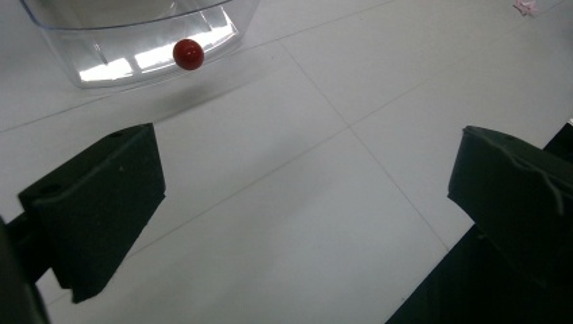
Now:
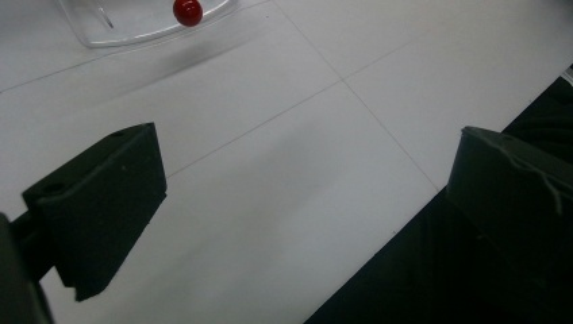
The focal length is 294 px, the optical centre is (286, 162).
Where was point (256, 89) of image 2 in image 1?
[256, 135]
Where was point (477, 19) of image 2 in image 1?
[483, 62]
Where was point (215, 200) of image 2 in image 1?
[208, 262]
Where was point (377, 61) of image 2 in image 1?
[383, 105]
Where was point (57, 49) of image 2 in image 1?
[46, 88]
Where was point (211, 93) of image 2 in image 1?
[209, 139]
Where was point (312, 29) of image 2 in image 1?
[317, 69]
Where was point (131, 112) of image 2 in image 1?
hidden
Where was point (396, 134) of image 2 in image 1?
[403, 185]
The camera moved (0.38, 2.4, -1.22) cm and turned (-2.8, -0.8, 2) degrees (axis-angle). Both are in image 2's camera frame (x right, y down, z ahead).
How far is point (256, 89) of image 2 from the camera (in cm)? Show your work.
In image 1: (256, 135)
Lens distortion: small
With the camera's turn undone = (256, 135) rotated by (2.8, 0.8, -2) degrees = (259, 121)
Parallax in y = 121 - 89 = 32 px
Pixels from centre = 121 - 162 = -41 px
Depth = (focal length * move down - pixels from centre * move ahead) / parallax = (294 * 2.4 - (-41) * (-1.22)) / 32 = (705.6 - 50.02) / 32 = 655.58 / 32 = 20.5 cm
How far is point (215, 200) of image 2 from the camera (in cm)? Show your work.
In image 1: (208, 262)
Lens distortion: small
With the camera's turn undone = (208, 262) rotated by (2.8, 0.8, -2) degrees = (217, 248)
Parallax in y = 248 - 200 = 48 px
Pixels from centre = 248 - 162 = 86 px
Depth = (focal length * move down - pixels from centre * move ahead) / parallax = (294 * 2.4 - 86 * (-1.22)) / 48 = (705.6 - (-104.92)) / 48 = 810.52 / 48 = 16.9 cm
